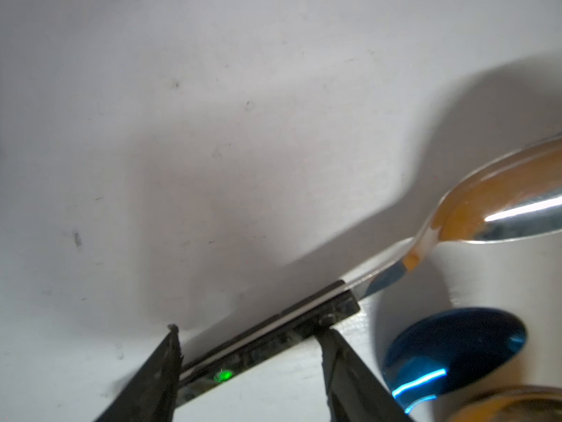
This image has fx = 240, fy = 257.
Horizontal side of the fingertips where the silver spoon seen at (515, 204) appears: right
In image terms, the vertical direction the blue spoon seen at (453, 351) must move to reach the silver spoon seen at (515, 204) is up.
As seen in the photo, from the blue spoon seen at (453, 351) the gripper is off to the left.
